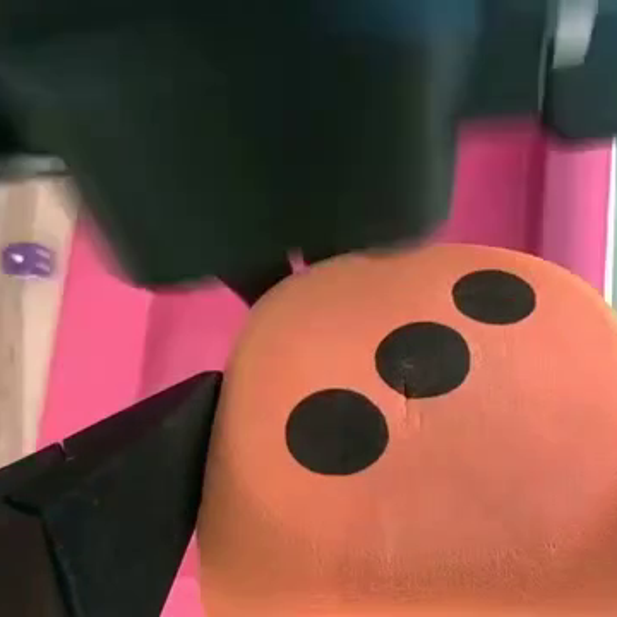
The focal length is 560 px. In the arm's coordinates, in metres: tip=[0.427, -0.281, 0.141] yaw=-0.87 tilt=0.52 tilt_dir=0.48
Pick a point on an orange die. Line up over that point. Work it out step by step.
Orange die: pixel (434, 427)
Spot straight below the gripper: (445, 402)
Gap right in the image ≈ -0.005 m
Gap up in the image ≈ -0.005 m
Image right, in the arm's axes = (cos(yaw), sin(yaw)) = (cos(-0.87), sin(-0.87)) = (0.645, -0.764)
Image up, in the arm's axes = (-sin(yaw), cos(yaw)) = (0.764, 0.645)
Move = gap right · image right + gap up · image up = -0.005 · (0.645, -0.764) + (-0.005) · (0.764, 0.645) = (-0.007, 0.001) m
Target = tip + move = (0.427, -0.281) + (-0.007, 0.001) = (0.420, -0.280) m
Distance to move = √((-0.007)² + 0.001²) = 0.007 m
Already lined up (within 0.02 m)? 0.007 < 0.02, so yes
